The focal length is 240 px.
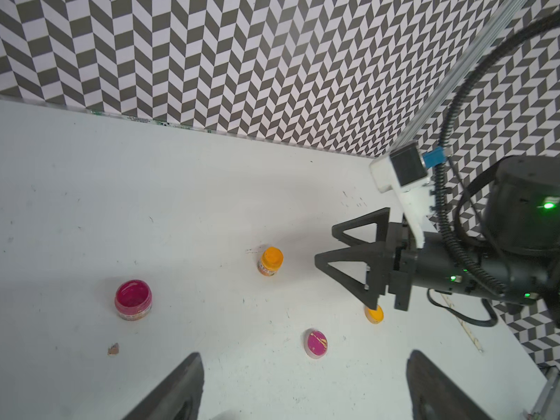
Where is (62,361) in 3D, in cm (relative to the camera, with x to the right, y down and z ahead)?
(-21.1, 13.8, 23.1)

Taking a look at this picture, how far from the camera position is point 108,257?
1.007 feet

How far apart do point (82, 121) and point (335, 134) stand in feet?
1.92

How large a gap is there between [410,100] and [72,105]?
824 millimetres

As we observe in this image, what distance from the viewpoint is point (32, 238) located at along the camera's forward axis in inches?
11.46

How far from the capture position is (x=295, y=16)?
45.8cm

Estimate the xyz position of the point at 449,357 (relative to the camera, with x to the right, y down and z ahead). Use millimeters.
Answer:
(321, 262, 412)

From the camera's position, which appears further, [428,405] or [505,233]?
[505,233]

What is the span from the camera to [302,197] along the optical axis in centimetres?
54.7

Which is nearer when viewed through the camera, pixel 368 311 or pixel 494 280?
pixel 494 280

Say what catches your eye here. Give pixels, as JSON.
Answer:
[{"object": "orange lid", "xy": [373, 314]}]

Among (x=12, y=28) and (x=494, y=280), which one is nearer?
(x=494, y=280)

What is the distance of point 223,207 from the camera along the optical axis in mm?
433

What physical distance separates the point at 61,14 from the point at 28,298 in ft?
1.21

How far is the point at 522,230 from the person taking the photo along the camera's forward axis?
180 millimetres

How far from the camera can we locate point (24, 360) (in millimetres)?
223

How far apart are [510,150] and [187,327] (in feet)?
2.69

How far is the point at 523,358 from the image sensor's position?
502 millimetres
